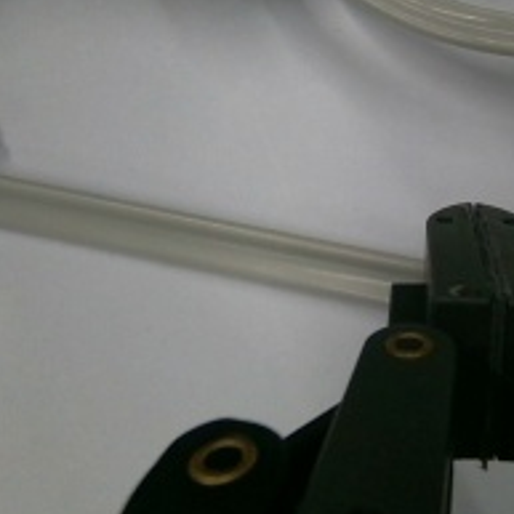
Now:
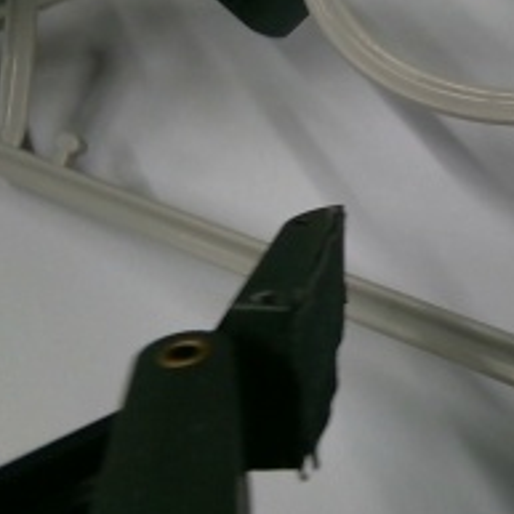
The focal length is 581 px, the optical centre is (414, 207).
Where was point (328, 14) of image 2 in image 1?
moved
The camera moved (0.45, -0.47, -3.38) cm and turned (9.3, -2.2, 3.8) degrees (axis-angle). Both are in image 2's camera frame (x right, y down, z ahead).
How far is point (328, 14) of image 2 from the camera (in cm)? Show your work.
In image 1: it moved, so can't triangulate
Depth by eye ≈ 15.9 cm
